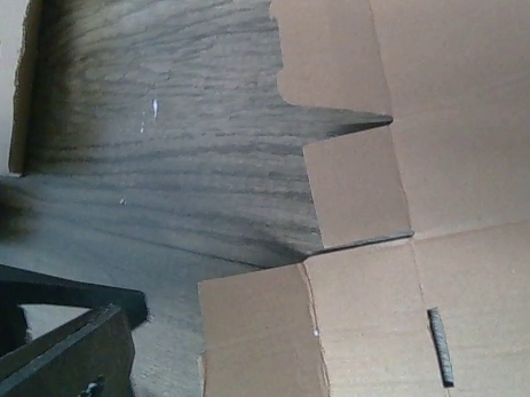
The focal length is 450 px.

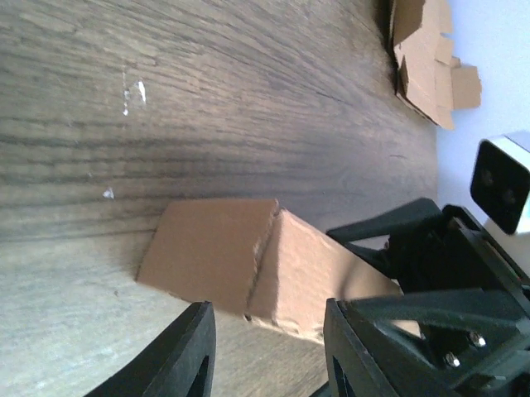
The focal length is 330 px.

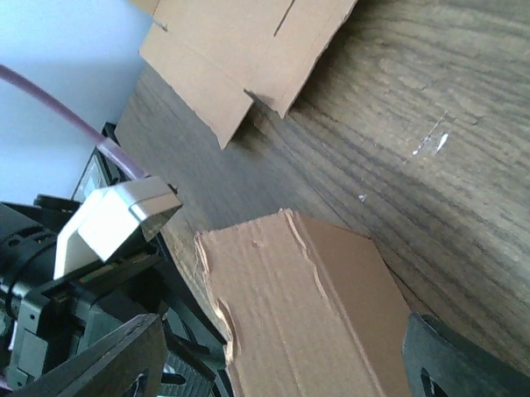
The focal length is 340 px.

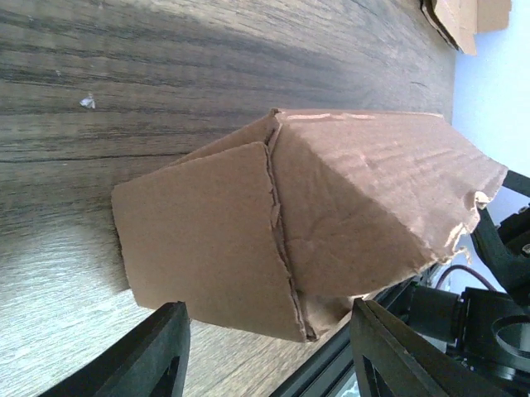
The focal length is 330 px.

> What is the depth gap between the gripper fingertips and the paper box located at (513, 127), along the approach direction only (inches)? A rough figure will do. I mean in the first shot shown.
The remaining forward travel before the fingers are even with the paper box located at (513, 127) is 4 inches.
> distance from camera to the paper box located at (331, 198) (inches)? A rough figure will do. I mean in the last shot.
The picture puts the paper box located at (331, 198) at a depth of 3 inches.
